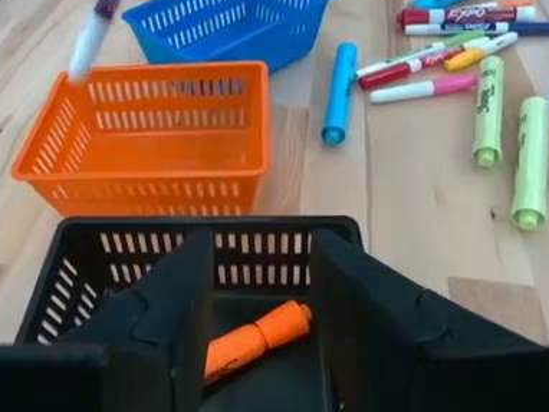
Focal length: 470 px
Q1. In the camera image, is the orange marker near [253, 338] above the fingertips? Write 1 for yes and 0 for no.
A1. 0

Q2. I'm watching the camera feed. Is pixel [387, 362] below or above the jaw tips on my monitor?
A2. below

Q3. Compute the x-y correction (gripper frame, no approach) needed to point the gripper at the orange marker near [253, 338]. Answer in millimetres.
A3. right: 5, down: 100

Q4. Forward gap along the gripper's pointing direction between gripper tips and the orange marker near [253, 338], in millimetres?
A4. 92

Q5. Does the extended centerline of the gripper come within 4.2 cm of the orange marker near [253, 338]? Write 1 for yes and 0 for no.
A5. 0

